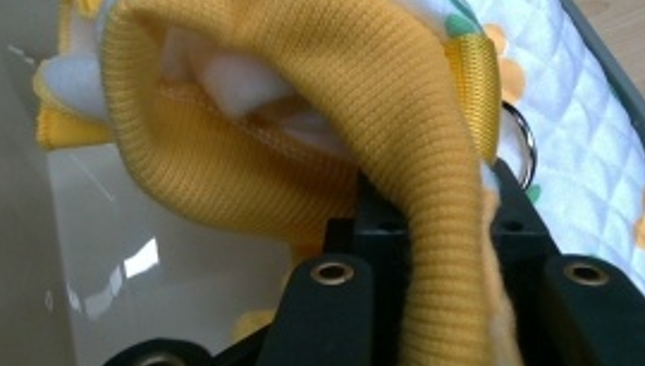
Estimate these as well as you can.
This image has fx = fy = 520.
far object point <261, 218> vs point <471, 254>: Point <261, 218>
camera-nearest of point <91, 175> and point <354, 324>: Point <354, 324>
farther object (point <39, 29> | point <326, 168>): Point <39, 29>
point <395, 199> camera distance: 3.4 inches
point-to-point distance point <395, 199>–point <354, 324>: 1.1 inches
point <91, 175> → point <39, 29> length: 2.3 inches
